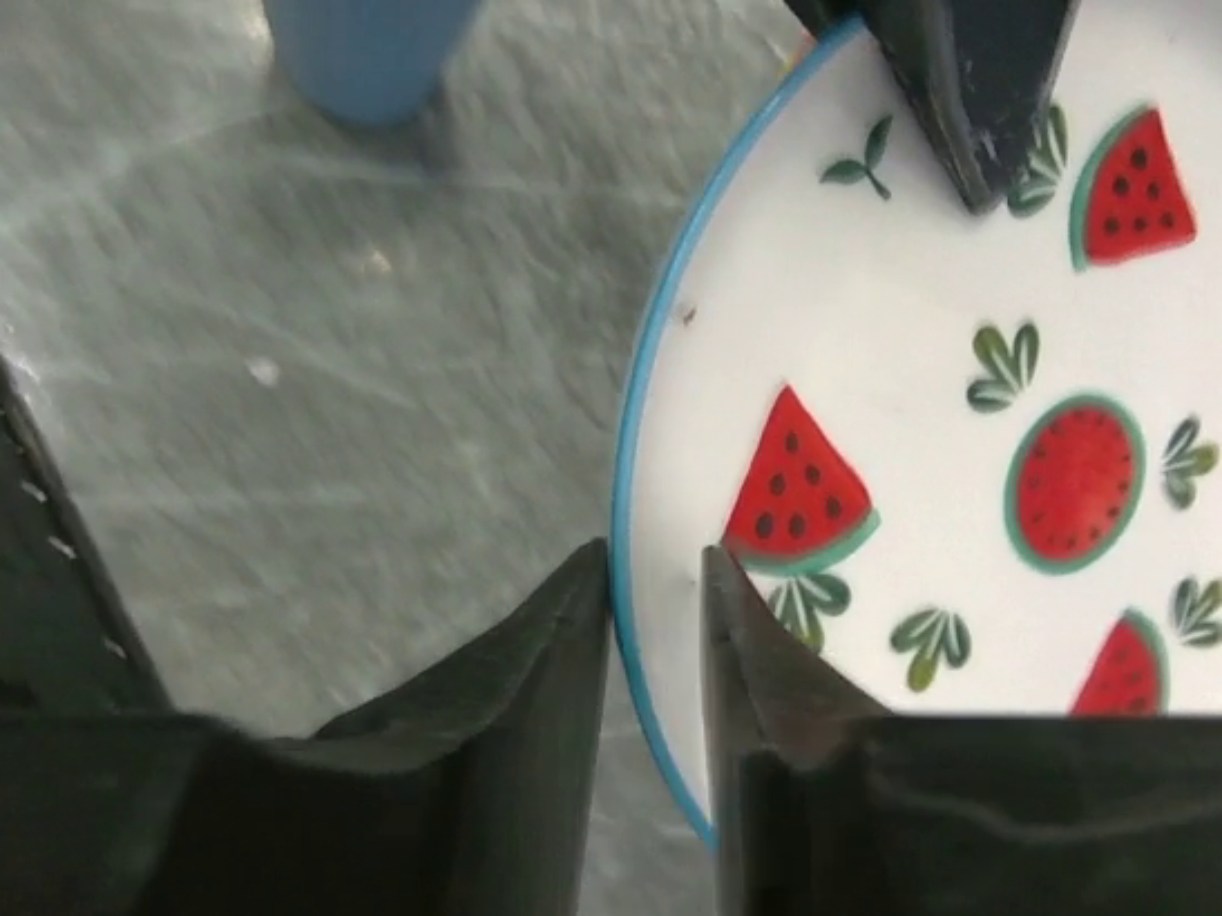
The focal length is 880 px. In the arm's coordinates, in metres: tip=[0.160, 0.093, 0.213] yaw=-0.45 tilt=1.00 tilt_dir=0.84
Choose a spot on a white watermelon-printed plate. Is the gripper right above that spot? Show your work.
White watermelon-printed plate: at (1042, 454)
Where the gripper would land: (653, 569)
Gap right in the picture ≈ 0.090 m
Gap up in the picture ≈ 0.022 m
Picture right, in the arm's axes = (cos(yaw), sin(yaw)) = (cos(-0.45), sin(-0.45)) = (0.900, -0.435)
Picture up, in the arm's axes = (-sin(yaw), cos(yaw)) = (0.435, 0.900)
Move = gap right · picture right + gap up · picture up = 0.090 · (0.900, -0.435) + 0.022 · (0.435, 0.900) = (0.091, -0.019) m
Target = tip + move = (0.160, 0.093) + (0.091, -0.019) = (0.251, 0.074) m
Distance to move = √(0.091² + (-0.019)²) = 0.093 m
Lined up (within 0.02 m)? 0.093 ≥ 0.02, so no
